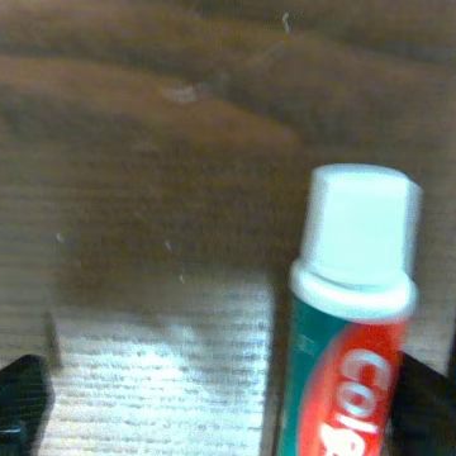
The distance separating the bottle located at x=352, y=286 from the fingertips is 0.04 m.
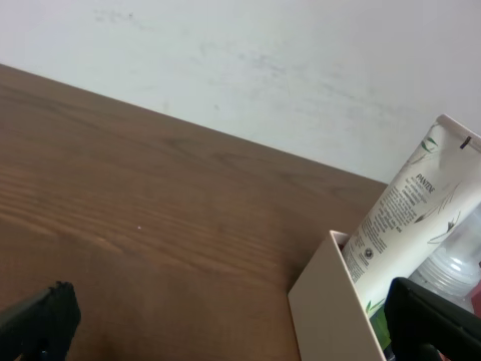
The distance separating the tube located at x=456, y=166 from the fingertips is 0.19 m.
